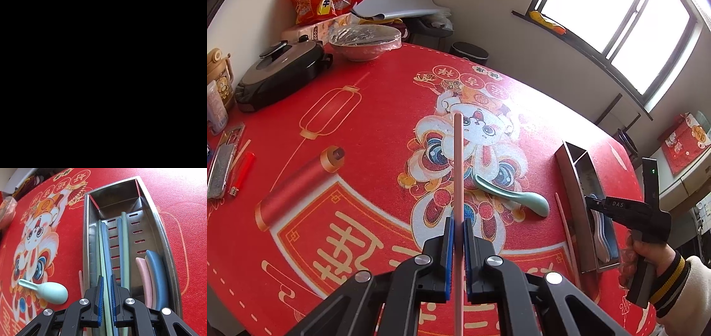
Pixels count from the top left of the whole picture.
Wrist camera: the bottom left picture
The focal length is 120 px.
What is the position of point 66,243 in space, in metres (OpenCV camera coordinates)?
(-0.069, -0.016, 0.208)

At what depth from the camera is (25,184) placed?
0.57 meters

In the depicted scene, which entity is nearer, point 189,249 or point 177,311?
point 177,311

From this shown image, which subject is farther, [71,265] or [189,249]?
[71,265]

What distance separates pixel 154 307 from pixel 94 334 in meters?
0.07

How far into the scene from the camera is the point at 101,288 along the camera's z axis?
0.325ft

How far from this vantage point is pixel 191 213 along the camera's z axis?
0.14 meters

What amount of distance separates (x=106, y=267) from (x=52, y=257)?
118 millimetres

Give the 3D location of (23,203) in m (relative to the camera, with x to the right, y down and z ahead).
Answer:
(-0.409, -0.244, 0.443)

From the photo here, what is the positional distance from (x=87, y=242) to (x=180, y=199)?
0.563ft

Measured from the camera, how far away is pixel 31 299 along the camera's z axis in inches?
7.88

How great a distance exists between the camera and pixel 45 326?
0.171ft

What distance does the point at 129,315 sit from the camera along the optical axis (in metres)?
0.07

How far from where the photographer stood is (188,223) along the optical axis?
13.4cm

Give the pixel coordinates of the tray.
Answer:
[156,216]

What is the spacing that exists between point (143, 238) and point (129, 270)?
4.8 cm

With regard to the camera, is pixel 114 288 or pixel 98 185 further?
pixel 98 185

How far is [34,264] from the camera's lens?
23.0 cm
